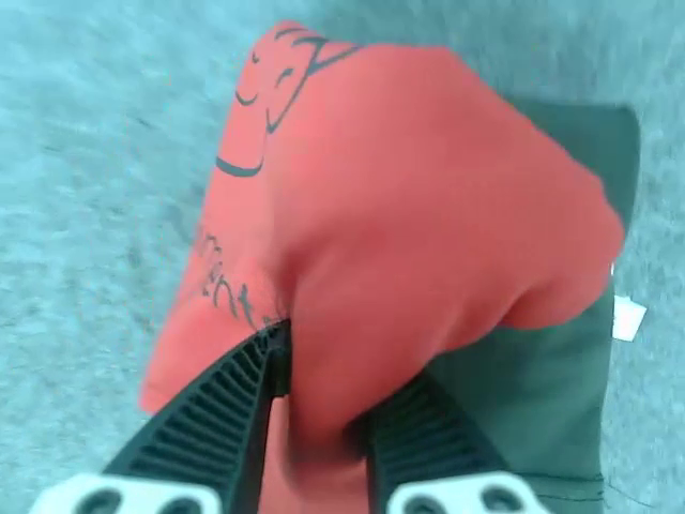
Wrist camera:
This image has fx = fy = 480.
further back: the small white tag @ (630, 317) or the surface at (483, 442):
the small white tag @ (630, 317)
